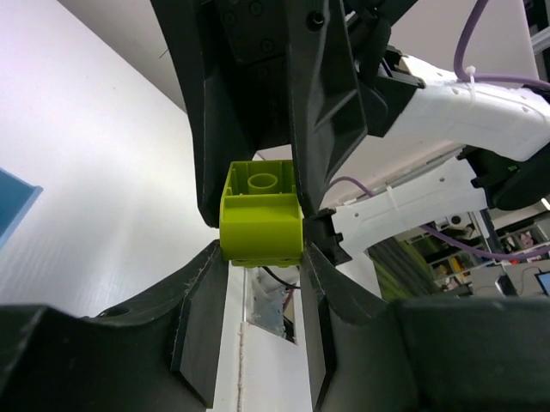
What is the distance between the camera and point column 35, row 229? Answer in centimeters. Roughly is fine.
32 cm
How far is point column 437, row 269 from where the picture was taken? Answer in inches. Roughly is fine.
213 in
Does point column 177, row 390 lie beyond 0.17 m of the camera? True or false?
False
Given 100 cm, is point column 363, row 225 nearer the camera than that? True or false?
True
